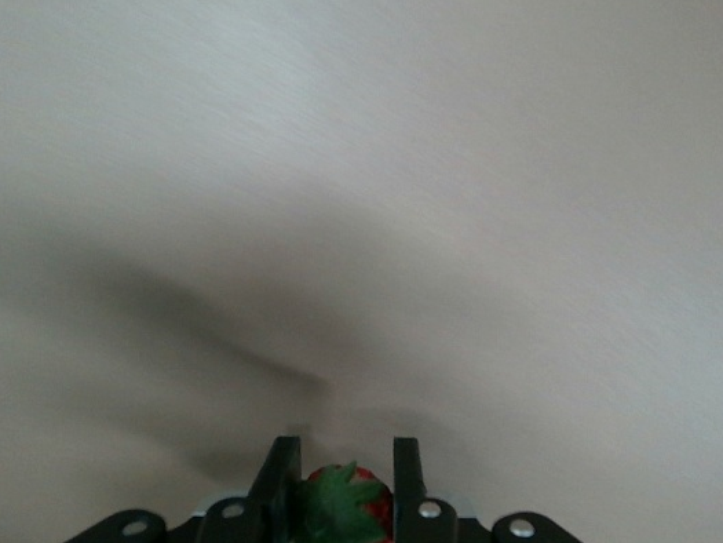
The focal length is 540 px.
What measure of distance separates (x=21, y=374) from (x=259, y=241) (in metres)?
0.078

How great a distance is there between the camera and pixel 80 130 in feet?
0.487

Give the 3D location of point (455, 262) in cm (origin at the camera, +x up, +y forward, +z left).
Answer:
(0.3, 17.4, -3.1)

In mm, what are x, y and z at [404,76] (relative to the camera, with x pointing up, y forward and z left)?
(59, 161, -13)

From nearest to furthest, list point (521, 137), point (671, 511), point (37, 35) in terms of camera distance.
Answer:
1. point (37, 35)
2. point (521, 137)
3. point (671, 511)

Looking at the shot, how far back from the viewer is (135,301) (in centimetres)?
15.9

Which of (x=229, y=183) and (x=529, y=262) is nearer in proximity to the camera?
(x=229, y=183)

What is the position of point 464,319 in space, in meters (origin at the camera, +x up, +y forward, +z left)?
(-0.016, 0.178, -0.035)

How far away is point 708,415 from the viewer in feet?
0.669

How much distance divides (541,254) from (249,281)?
0.097 m

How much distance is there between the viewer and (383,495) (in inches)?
5.68

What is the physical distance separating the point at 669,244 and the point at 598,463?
8.6 cm

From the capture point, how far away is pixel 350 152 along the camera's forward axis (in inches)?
6.39

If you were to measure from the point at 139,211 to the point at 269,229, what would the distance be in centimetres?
3.7

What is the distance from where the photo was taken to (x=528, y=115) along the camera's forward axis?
0.558 ft

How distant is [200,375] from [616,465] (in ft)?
0.514

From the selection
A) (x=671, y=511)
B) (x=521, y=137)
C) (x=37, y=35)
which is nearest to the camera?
(x=37, y=35)

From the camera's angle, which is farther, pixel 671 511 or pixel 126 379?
pixel 671 511

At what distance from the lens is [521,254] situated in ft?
0.583

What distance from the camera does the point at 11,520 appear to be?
163mm

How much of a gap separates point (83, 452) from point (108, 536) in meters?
0.065

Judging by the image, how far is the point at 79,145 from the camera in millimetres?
149

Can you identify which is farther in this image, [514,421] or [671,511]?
[671,511]
